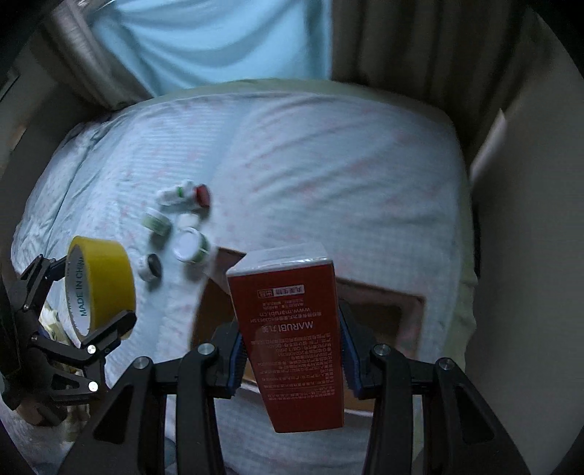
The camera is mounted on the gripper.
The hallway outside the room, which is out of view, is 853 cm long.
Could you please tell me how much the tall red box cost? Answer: I'm sorry, but I can't tell the price of the red box from the photo.
From where this photo was taken, how far away is the point at x=303, y=270? Roughly is fine. Answer: ~3 inches.
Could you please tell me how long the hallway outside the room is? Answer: The hallway outside the room is 853 cm long.
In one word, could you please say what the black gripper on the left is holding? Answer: Tape.
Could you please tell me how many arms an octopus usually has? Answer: An octopus usually has eight arms.
Range to the point at x=108, y=234? Roughly is fine. Answer: ~18 inches.
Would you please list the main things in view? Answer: Red box, open cardboard box, yellow tape roll, small containers, fabric, curtains, black grippers.
Tell me the distance between the point at x=435, y=371 and the point at x=325, y=408. Roughly is fine. Answer: ~2 inches.
I'm checking: the red carton at x=288, y=335 further than 5.8 inches from the camera? Return a boolean. Answer: False
